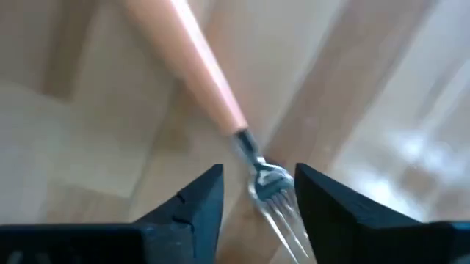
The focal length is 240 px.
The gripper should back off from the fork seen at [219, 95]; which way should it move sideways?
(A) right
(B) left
(A) right
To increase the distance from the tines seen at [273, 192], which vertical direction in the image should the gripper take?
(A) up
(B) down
(A) up
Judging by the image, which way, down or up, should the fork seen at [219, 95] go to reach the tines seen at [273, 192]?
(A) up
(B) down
(B) down
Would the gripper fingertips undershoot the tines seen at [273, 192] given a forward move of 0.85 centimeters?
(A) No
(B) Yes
(B) Yes
